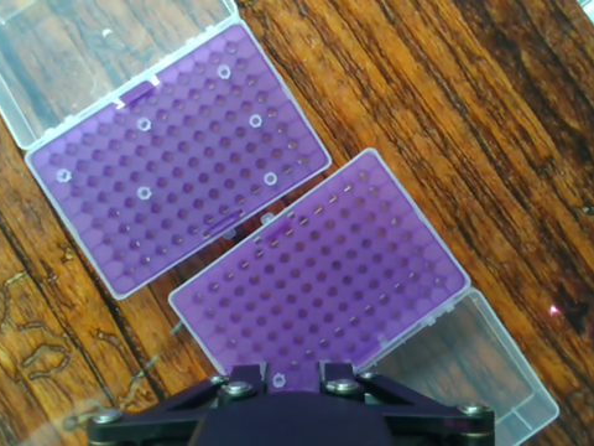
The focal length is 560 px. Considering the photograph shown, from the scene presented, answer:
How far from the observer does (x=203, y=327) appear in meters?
0.262

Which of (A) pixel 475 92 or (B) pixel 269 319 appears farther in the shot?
(A) pixel 475 92

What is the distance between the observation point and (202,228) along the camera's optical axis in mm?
267

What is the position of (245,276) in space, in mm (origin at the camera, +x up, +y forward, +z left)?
(-26, 266, 24)

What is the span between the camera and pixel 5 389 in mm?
314

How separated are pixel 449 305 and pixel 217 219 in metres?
0.119

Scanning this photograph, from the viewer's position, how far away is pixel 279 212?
0.937ft

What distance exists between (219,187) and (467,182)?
0.140m

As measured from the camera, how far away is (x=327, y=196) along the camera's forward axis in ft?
0.875

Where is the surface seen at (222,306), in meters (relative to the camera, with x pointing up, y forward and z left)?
(-0.039, 0.264, 0.035)

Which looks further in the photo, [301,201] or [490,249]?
[490,249]

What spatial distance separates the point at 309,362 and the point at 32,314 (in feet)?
0.527

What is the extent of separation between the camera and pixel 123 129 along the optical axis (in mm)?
266

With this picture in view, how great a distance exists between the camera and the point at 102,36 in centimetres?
30.8

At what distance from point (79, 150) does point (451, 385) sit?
232 millimetres

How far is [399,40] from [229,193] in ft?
0.434

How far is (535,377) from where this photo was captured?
0.313 metres

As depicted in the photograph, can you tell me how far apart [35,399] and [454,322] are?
237 millimetres

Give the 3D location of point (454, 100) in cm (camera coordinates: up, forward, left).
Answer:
(6.8, 31.1, -8.8)

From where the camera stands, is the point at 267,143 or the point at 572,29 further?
the point at 572,29

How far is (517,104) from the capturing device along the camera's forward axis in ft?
1.021
